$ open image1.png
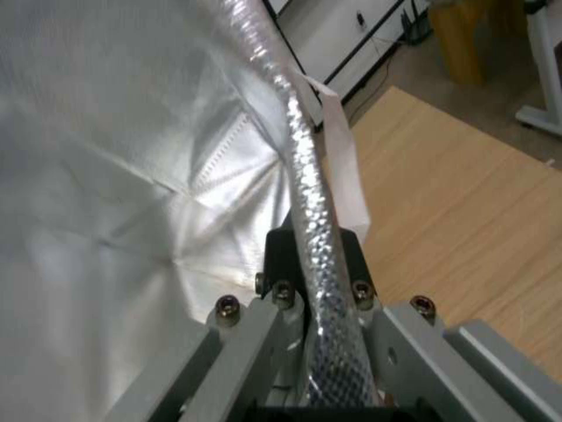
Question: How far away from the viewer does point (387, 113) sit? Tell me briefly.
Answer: I'd estimate 616 mm.

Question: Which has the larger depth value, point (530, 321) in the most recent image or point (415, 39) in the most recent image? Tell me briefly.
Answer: Point (415, 39) in the most recent image is more distant.

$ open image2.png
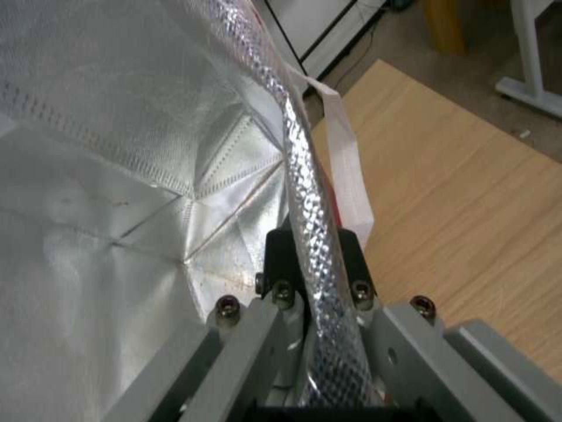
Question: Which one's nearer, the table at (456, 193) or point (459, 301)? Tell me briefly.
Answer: Point (459, 301), I think.

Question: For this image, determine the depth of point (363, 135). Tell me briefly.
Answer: 552 mm or so.

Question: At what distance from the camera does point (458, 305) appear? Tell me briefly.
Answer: That's 293 mm.

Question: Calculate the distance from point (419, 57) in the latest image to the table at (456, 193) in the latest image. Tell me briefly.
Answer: Just about 1861 mm.

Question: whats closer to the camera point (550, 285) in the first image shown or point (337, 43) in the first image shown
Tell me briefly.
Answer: Point (550, 285) in the first image shown.

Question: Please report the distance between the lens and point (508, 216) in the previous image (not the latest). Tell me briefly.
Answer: 313 mm.

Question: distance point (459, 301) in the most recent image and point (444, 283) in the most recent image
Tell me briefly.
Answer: Estimated: 23 mm.

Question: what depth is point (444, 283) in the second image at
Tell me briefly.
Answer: 314 mm.

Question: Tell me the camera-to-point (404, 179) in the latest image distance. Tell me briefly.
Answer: It's about 426 mm away.

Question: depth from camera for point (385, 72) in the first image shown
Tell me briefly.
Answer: 2563 mm or so.

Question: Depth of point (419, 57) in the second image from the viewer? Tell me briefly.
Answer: Maybe 1894 mm.

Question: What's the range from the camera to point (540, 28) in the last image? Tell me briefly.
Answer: Approximately 1336 mm.

